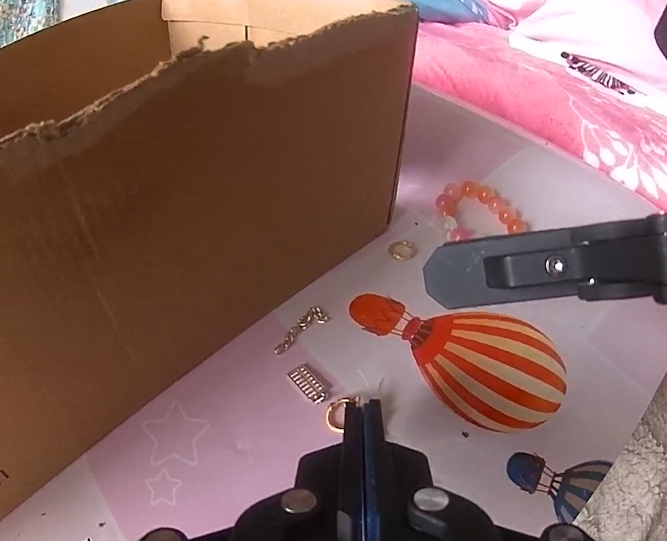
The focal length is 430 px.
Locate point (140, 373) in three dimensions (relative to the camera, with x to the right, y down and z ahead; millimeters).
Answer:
(-64, 33, 130)

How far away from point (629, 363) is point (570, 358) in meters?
0.031

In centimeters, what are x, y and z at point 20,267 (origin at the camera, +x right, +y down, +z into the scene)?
(-7.2, -0.3, 8.0)

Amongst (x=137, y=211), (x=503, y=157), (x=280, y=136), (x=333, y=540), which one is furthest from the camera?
(x=503, y=157)

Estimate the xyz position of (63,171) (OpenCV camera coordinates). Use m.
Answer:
(-0.058, -0.023, 0.079)

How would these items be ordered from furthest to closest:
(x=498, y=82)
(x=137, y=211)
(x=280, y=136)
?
(x=498, y=82)
(x=280, y=136)
(x=137, y=211)

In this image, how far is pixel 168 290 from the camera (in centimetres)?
12.3

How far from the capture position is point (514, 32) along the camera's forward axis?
0.486m

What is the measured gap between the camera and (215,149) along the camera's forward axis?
110 mm

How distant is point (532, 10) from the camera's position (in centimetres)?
45.2

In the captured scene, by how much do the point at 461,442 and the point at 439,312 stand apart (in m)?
0.059

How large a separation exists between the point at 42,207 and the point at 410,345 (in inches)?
5.26

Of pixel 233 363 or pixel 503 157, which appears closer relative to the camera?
pixel 233 363

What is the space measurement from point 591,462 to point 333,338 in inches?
4.35

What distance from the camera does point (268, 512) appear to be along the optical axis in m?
0.067

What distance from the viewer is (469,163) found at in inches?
9.73

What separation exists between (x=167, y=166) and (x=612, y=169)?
11.36 inches

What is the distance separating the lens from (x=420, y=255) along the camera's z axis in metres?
0.200

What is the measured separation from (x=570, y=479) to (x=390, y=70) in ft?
0.530

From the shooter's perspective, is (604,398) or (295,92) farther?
(604,398)

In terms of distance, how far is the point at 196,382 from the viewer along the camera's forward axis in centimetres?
14.8

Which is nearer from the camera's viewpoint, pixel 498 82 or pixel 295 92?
pixel 295 92

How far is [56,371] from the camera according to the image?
0.332ft
